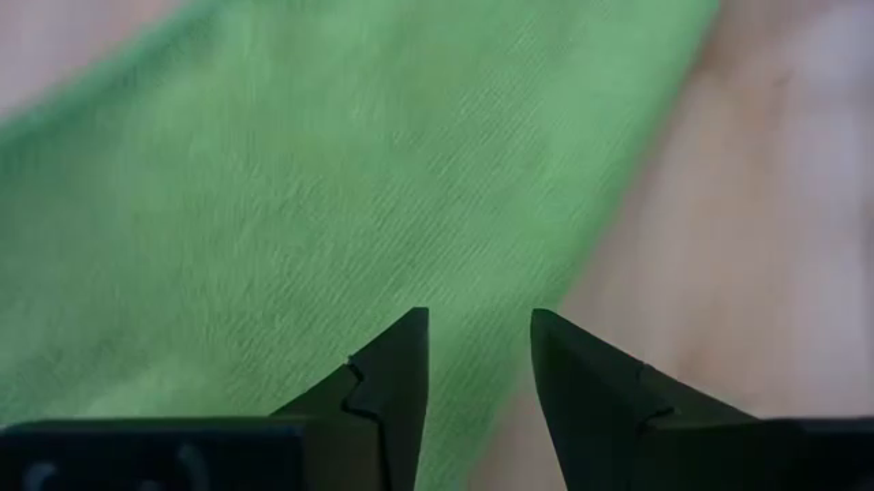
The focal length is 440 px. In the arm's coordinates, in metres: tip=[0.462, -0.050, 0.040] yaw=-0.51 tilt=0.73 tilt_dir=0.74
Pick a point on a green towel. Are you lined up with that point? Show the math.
Green towel: pixel (332, 162)
Where the gripper would land, going straight down: (451, 340)
Offset right in the picture ≈ -0.039 m
Offset up in the picture ≈ 0.054 m
Picture right, in the arm's axes = (cos(yaw), sin(yaw)) = (cos(-0.51), sin(-0.51)) = (0.873, -0.488)
Picture up, in the arm's axes = (-sin(yaw), cos(yaw)) = (0.488, 0.873)
Move = offset right * picture right + offset up * picture up = -0.039 * (0.873, -0.488) + 0.054 * (0.488, 0.873) = (-0.008, 0.066) m
New position = tip + move = (0.462, -0.050) + (-0.008, 0.066) = (0.454, 0.016) m
Distance to move = sqrt((-0.008)^2 + 0.066^2) = 0.066 m
Lined up (within 0.02 m)? 0.066 >= 0.02, so no
